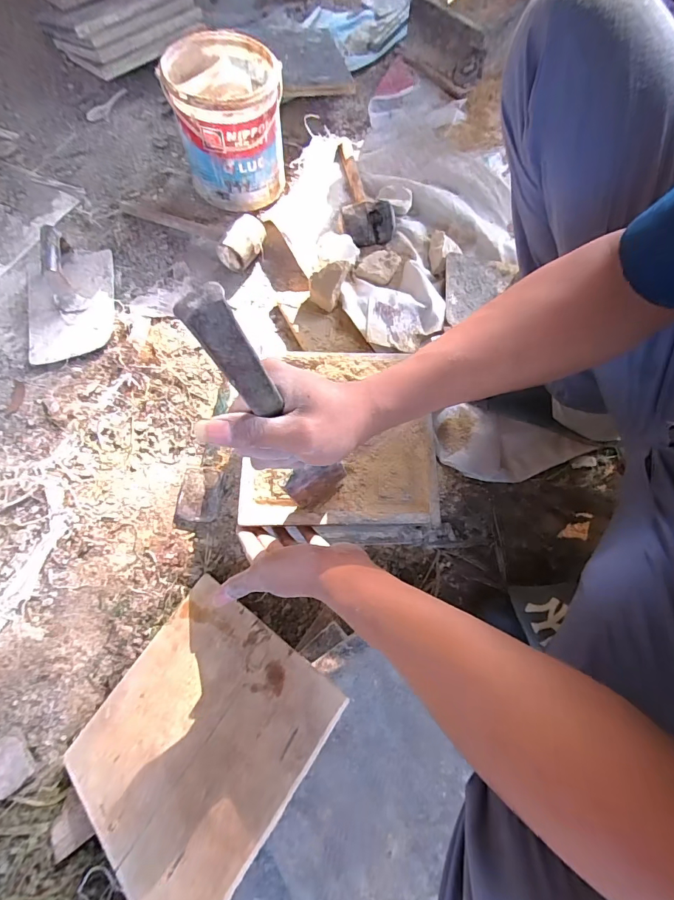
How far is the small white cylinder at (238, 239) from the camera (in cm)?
73.9
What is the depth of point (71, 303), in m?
0.653
